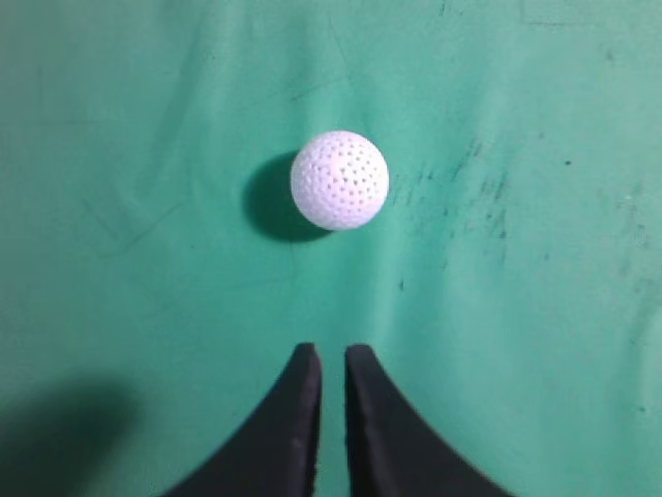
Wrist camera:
what is distance of the spot at column 13, row 85 to the camera
A. 23cm
B. 60cm
C. 37cm
A. 23cm
Along the viewing direction, how far away is the ball at column 340, row 179?
A. 12cm
B. 52cm
C. 31cm
D. 19cm
D. 19cm
what is distance of the spot at column 162, row 402 to the camera
A. 12cm
B. 22cm
B. 22cm
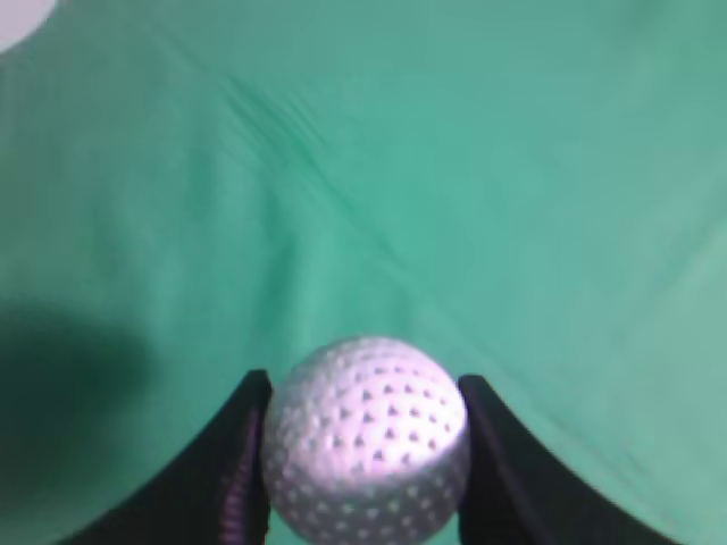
what is distance of the spot at column 17, row 27 to the camera
A. 19cm
B. 29cm
B. 29cm
Along the viewing direction, how far away is the spot at column 502, row 94?
A. 259cm
B. 28cm
C. 123cm
D. 59cm
B. 28cm
what is distance of the white dimpled ball at column 366, row 438 to the camera
A. 1cm
B. 2cm
C. 5cm
D. 9cm
D. 9cm
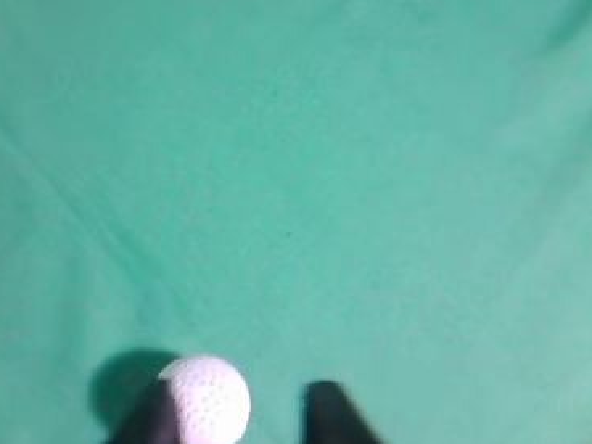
what is distance of the ball at column 209, row 406 to the camera
A. 30cm
B. 55cm
A. 30cm
Along the viewing direction, how far away is the spot at column 367, row 160?
A. 58cm
B. 38cm
B. 38cm
what is distance of the spot at column 118, row 5 to the camera
A. 10cm
B. 5cm
C. 39cm
D. 19cm
C. 39cm
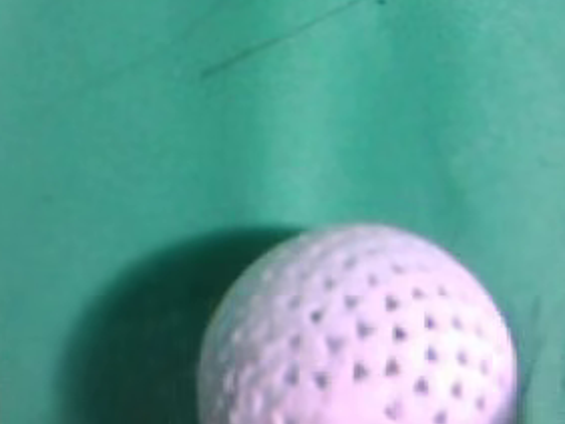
what is distance of the ball at column 358, row 390 to the camera
A. 34cm
B. 16cm
C. 11cm
D. 23cm
C. 11cm
Along the viewing direction, how far away is the spot at column 117, row 65?
A. 15cm
B. 4cm
C. 28cm
D. 8cm
A. 15cm
what is distance of the spot at column 310, row 372 to the camera
A. 12cm
B. 7cm
A. 12cm
